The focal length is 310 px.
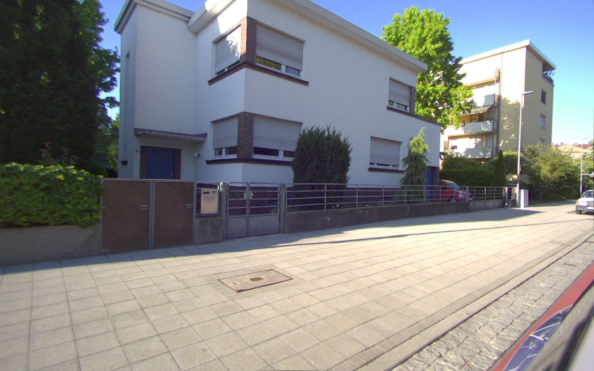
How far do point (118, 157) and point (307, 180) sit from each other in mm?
9820

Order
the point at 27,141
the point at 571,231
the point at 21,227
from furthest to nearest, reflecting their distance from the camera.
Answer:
the point at 571,231, the point at 27,141, the point at 21,227

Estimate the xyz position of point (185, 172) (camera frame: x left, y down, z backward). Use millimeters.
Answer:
(4667, -419, -13297)

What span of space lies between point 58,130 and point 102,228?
14.1ft

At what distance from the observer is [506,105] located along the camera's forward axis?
107 feet

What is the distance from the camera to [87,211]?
4.91 meters

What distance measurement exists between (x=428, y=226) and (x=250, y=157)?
6006mm

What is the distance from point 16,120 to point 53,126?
69 cm

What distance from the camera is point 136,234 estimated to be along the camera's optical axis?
543 centimetres

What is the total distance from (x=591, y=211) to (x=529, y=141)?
17.6 metres

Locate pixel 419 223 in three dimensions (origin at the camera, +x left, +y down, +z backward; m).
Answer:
(-4.01, 1.28, -9.74)

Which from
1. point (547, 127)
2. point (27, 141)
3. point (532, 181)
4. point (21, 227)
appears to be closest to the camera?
point (21, 227)

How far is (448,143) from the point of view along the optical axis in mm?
37534

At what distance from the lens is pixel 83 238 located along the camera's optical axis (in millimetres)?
4938

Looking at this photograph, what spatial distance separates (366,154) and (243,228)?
358 inches

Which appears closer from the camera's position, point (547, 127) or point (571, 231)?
point (571, 231)

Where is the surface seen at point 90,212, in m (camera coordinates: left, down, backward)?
(3.26, 0.47, -4.93)

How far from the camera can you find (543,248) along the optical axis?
24.3 ft

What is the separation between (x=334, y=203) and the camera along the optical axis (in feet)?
31.1

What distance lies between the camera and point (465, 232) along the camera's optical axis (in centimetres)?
878

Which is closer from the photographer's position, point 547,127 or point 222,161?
point 222,161

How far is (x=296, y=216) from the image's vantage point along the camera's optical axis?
7.78 m

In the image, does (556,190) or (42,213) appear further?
(556,190)
